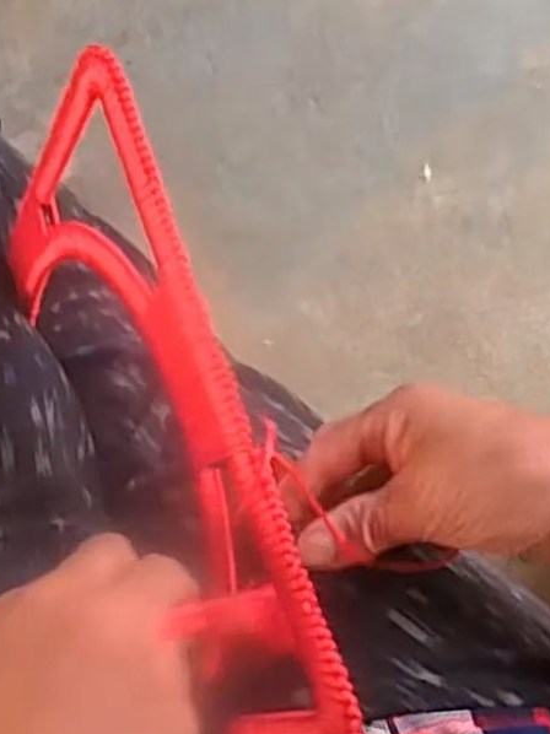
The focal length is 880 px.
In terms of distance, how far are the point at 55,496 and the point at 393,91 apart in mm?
549

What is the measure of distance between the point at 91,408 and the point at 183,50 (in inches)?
17.93

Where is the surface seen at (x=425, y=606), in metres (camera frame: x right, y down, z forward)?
(0.066, 0.108, 0.396)

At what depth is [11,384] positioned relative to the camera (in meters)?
0.475

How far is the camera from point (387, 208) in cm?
82.6

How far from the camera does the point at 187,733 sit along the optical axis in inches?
12.36

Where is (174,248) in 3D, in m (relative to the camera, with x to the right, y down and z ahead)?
(-0.043, -0.049, 0.367)

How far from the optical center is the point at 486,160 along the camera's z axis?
830 mm

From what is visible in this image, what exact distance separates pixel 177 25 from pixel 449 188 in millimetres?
297

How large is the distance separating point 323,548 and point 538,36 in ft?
2.170

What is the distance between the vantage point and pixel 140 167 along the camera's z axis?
1.239 ft

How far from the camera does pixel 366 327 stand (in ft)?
2.659

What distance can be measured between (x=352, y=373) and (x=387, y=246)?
12.1 centimetres

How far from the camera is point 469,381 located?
0.805 m

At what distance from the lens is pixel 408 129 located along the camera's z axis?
2.735 feet

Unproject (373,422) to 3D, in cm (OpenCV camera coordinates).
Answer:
(4.0, 2.4, 37.7)

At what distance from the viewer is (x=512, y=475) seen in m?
0.345
